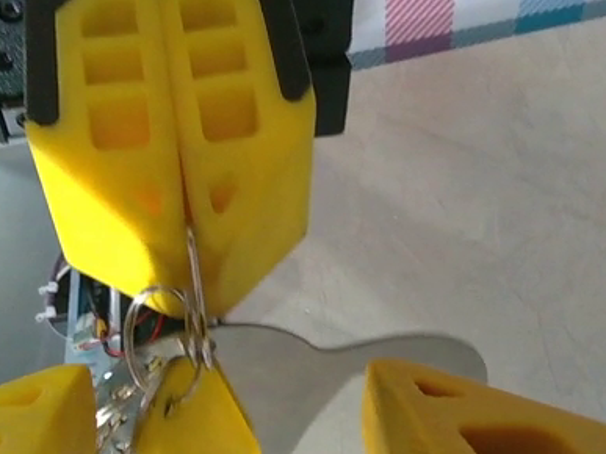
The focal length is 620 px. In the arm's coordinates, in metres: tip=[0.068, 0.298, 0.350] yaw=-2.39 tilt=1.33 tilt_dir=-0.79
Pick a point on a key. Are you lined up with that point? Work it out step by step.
Key: at (198, 448)
Where the gripper would land if it went straight down: (237, 435)
Offset right in the image ≈ -0.007 m
Offset up in the image ≈ -0.003 m
Image right, in the arm's axes = (cos(yaw), sin(yaw)) = (cos(-2.39), sin(-2.39)) = (-0.731, -0.683)
Image up, in the arm's axes = (-sin(yaw), cos(yaw)) = (0.683, -0.731)
Move = offset right · image right + offset up · image up = -0.007 · (-0.731, -0.683) + (-0.003) · (0.683, -0.731) = (0.003, 0.007) m
New position = tip + move = (0.068, 0.298) + (0.003, 0.007) = (0.071, 0.305) m
Length of the move = √(0.003² + 0.007²) = 0.008 m
Lined up (within 0.02 m)? 0.008 < 0.02, so yes
